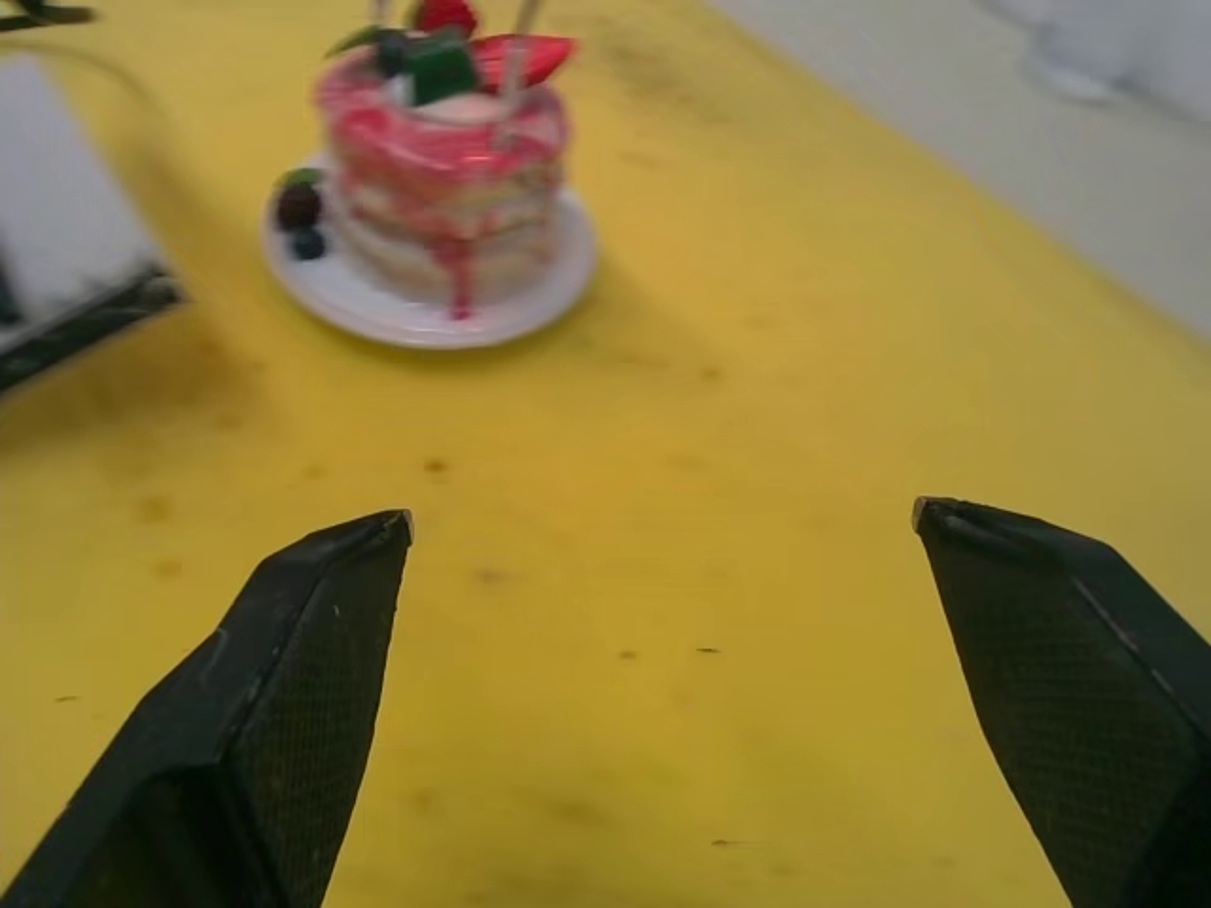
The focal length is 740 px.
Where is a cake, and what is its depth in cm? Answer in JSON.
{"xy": [439, 178], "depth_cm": 22.0}
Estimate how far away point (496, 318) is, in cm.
25.8
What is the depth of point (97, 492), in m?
0.211
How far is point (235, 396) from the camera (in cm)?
23.7
